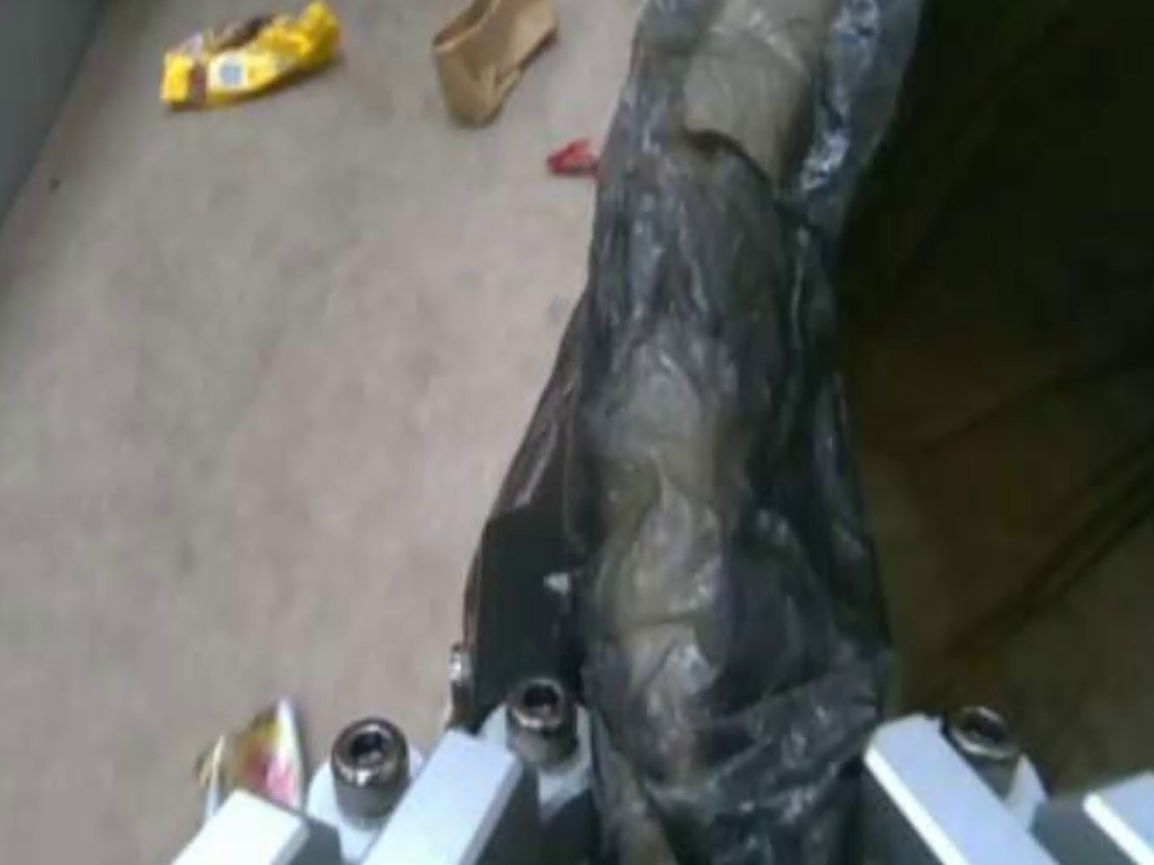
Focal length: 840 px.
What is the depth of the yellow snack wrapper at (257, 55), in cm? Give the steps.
Real size: about 18.8 cm
Endpoints: (162, 81), (340, 34)
Size in the image = sqrt((340 - 162)^2 + (81 - 34)^2) = 184 px
Distance from the camera = focal length * real size / size in the image = 840 * 18.8 / 184 = 85.8 cm
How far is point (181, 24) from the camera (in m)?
0.973
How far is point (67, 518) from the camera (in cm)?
58.7
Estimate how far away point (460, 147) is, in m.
0.793
